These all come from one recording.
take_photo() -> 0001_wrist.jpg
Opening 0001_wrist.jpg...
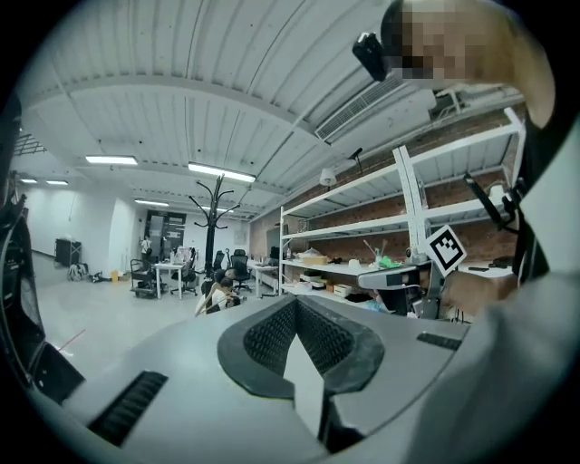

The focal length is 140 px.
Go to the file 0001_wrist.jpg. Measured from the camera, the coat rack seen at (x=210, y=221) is 0.87 m away.
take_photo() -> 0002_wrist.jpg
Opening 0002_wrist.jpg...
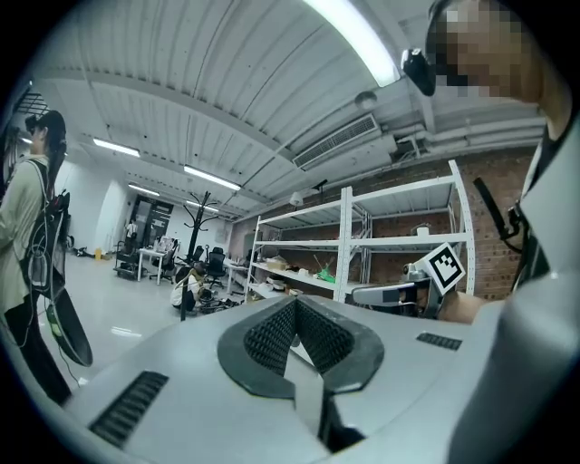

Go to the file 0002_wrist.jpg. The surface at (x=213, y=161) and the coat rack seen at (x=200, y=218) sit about 2.01 m from each other.
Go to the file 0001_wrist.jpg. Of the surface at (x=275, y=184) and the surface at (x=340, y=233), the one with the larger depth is the surface at (x=275, y=184).
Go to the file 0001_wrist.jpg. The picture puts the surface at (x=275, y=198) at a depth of 4.43 m.
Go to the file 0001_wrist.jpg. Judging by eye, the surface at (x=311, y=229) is 2.72 m from the camera.
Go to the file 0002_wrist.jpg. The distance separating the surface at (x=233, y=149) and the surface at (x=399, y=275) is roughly 3.12 m.
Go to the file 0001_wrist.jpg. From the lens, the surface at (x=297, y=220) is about 3.22 m away.
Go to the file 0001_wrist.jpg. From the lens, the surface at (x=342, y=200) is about 1.73 m away.
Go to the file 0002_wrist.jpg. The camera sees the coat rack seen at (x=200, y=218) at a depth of 1.20 m.
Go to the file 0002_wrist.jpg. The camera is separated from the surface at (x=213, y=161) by 2.49 m.
